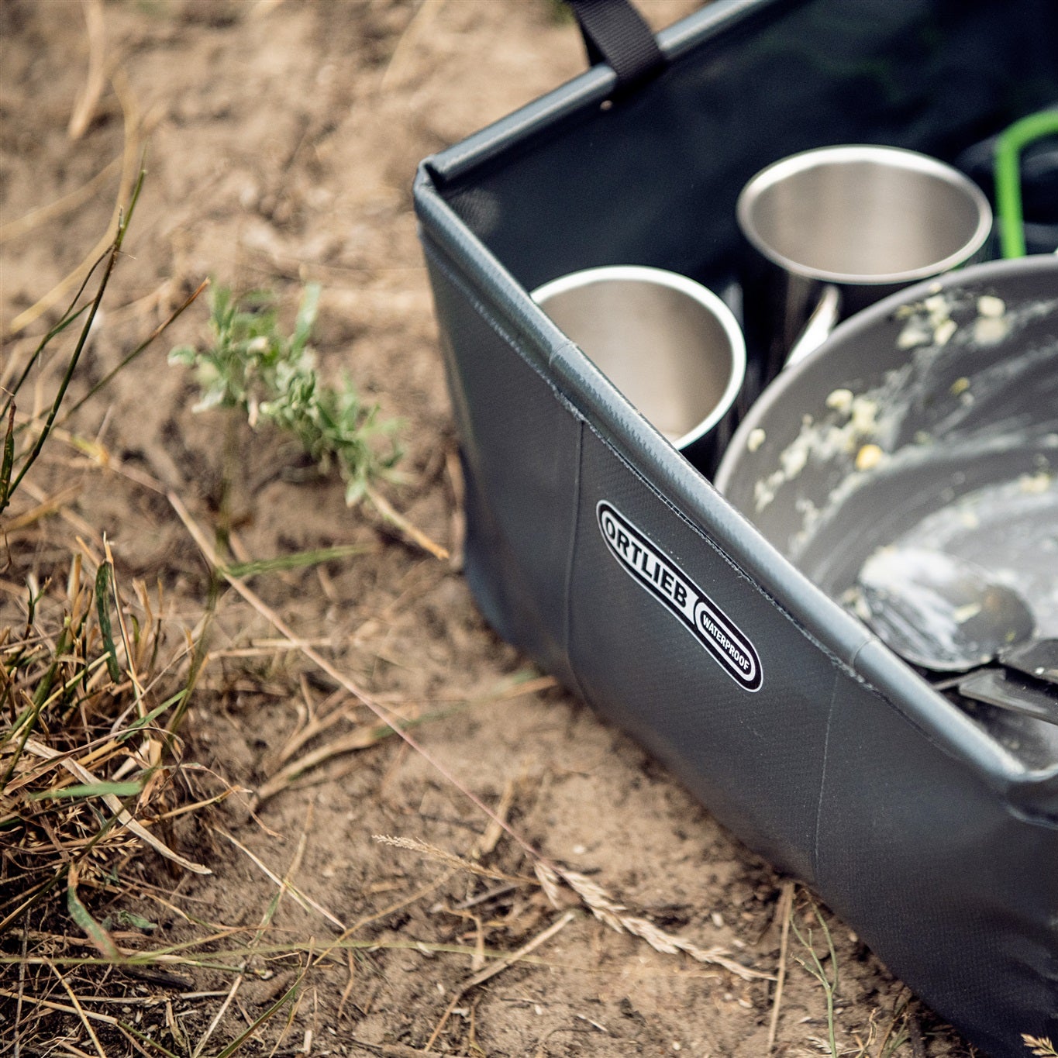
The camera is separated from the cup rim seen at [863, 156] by 69.1 centimetres.
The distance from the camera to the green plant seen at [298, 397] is 65.7 centimetres.
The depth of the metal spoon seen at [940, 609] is 66.3 centimetres.
